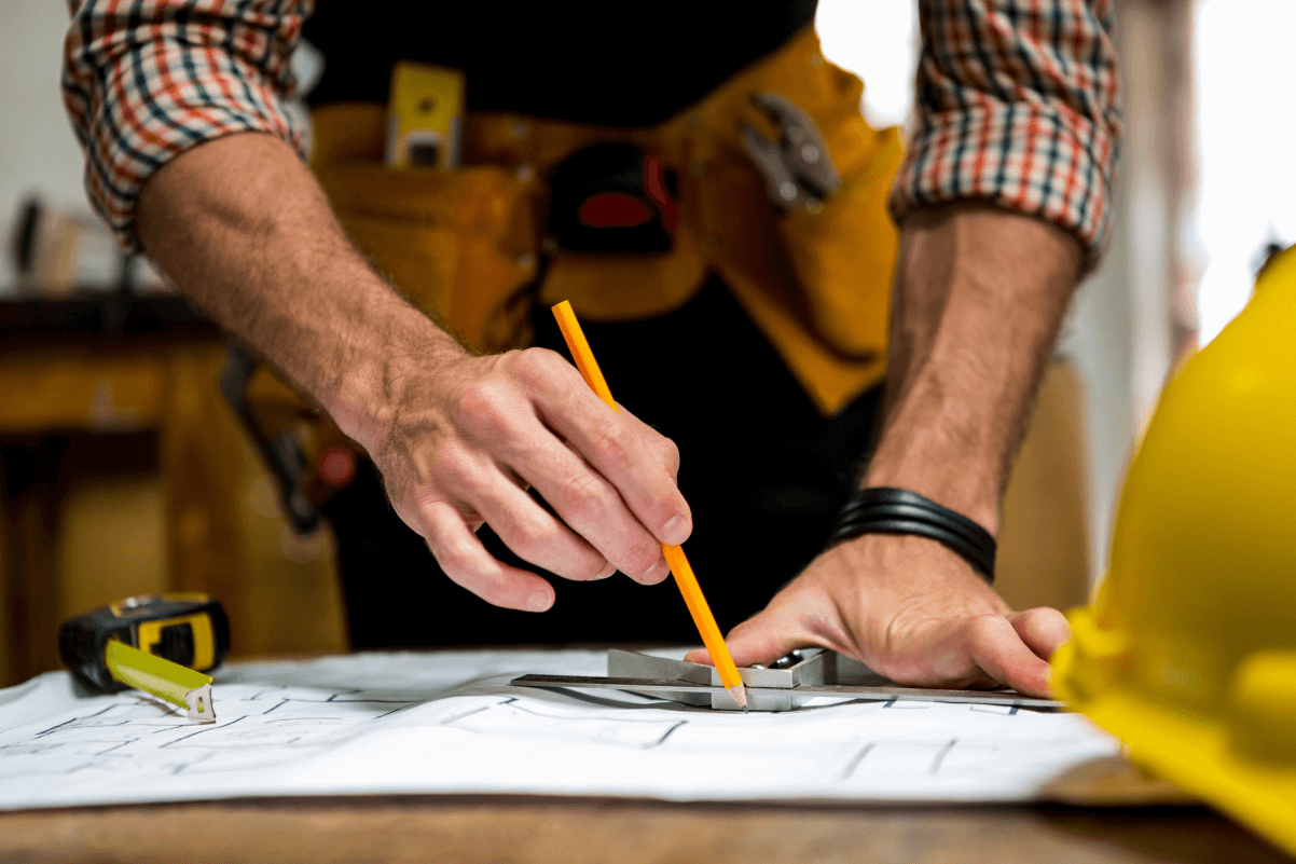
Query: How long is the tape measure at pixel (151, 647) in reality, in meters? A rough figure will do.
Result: Best guess, 0.07 meters.
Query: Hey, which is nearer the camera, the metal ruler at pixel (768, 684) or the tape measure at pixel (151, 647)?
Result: The metal ruler is closer.
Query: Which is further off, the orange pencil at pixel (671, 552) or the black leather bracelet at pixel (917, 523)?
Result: The black leather bracelet, I'd say.
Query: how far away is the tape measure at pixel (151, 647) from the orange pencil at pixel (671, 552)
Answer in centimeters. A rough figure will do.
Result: About 25 centimeters apart.
